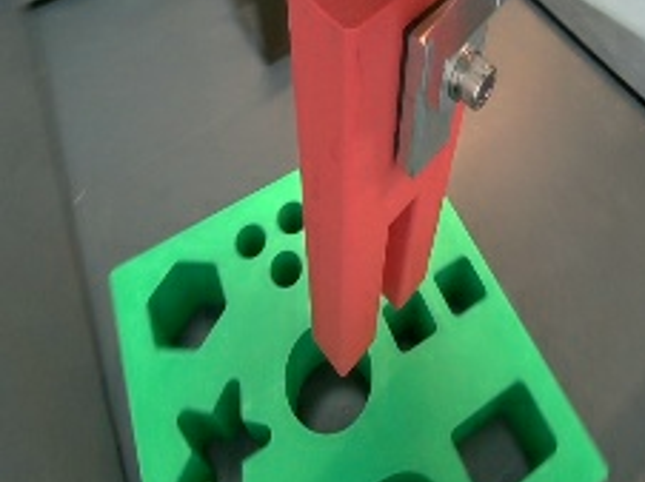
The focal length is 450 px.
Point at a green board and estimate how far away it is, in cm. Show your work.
Position in the image: (463, 417)
Endpoints: (133, 410), (531, 347)
Size in the image = √((531 − 133)² + (410 − 347)²) = 403 px
Real size ≈ 24.2 cm
Depth = focal length × real size ÷ size in the image = 450 × 24.2 ÷ 403 = 27.0 cm
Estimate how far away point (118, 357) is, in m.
0.331
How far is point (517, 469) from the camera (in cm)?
28.9
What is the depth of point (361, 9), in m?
0.115
